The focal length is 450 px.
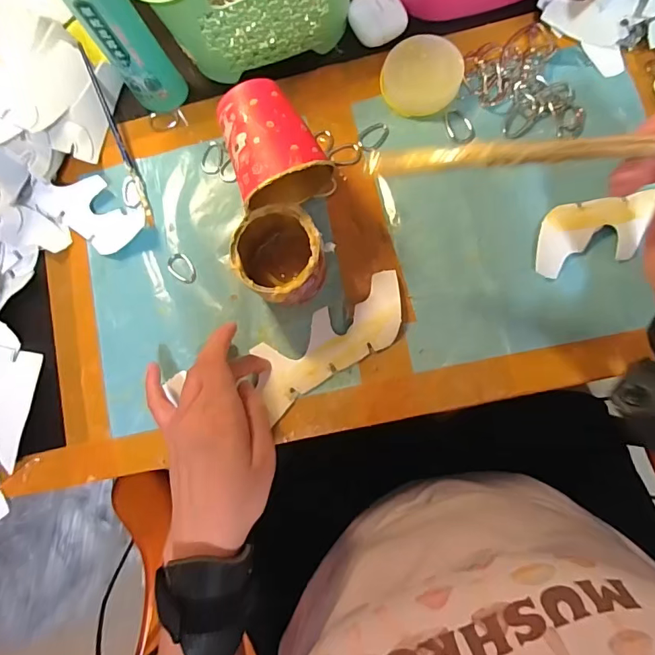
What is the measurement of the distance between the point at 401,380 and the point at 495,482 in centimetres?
17.7

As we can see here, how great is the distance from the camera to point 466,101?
38.8 cm

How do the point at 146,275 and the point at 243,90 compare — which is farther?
the point at 146,275

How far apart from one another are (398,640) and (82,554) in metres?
1.039

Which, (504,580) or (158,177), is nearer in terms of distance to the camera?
(504,580)

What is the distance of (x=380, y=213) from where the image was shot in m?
0.386

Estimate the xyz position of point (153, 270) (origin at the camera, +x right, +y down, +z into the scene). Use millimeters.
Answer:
(-157, -52, 400)

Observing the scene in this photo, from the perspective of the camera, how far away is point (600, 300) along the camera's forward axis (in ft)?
1.186

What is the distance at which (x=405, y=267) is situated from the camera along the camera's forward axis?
38.0 centimetres

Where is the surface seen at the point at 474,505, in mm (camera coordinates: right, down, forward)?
(127, 152, 405)

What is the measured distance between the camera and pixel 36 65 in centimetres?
34.7

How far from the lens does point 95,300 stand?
1.312 ft

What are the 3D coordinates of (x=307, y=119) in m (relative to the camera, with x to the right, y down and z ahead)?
(-0.018, -0.193, 0.402)

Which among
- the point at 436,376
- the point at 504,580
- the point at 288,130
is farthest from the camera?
the point at 436,376

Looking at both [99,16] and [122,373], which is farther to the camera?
[122,373]

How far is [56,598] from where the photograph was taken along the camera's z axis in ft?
3.255

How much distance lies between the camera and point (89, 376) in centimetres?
39.5

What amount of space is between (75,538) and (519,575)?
41.68 inches

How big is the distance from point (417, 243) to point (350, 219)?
61 mm

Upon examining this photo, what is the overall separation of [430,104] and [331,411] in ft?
0.897

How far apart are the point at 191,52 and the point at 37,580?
1094mm

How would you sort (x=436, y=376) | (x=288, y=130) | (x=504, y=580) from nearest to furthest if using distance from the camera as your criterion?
(x=504, y=580) → (x=288, y=130) → (x=436, y=376)

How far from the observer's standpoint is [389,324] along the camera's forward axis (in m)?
0.369
